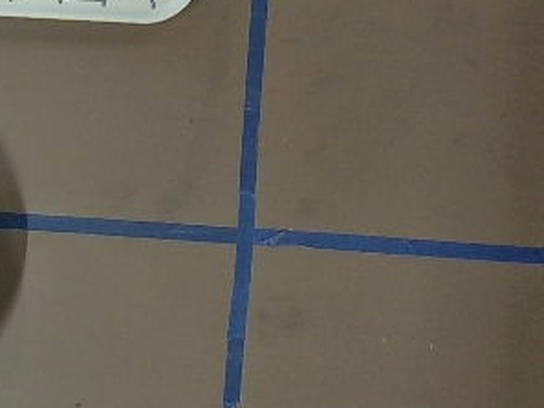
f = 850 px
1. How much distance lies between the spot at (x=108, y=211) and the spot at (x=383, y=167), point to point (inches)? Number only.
6.7
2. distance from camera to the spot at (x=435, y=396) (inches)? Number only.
21.3
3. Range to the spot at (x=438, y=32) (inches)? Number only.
20.7
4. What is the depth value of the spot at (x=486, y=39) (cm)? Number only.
52.8
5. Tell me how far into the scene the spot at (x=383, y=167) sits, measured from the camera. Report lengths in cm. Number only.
52.7
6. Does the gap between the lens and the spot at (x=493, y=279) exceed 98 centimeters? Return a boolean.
False
